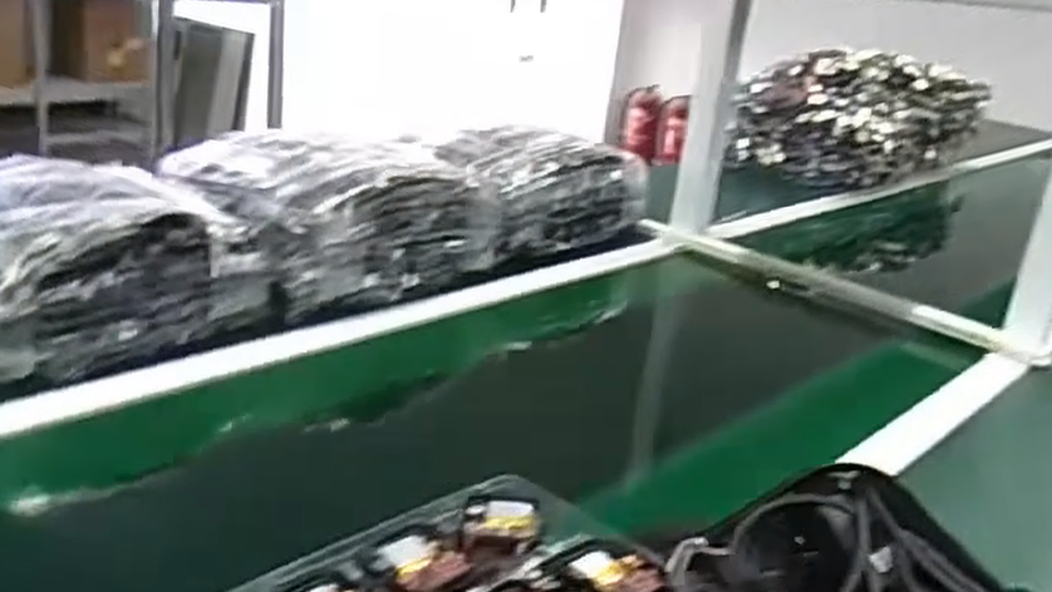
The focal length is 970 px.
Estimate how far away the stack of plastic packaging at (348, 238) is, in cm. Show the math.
Edges: (158, 166), (496, 257)
Real size: about 38.0 cm
Apparent size = sqrt((496 - 158)^2 + (257 - 166)^2) = 350 px
Distance from the camera = focal length * real size / apparent size = 970 * 38.0 / 350 = 105.3 cm
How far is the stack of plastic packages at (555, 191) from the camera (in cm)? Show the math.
Edges: (436, 149), (644, 212)
Real size: about 27.9 cm
Apparent size = sqrt((644 - 436)^2 + (212 - 149)^2) = 217 px
Distance from the camera = focal length * real size / apparent size = 970 * 27.9 / 217 = 124.7 cm
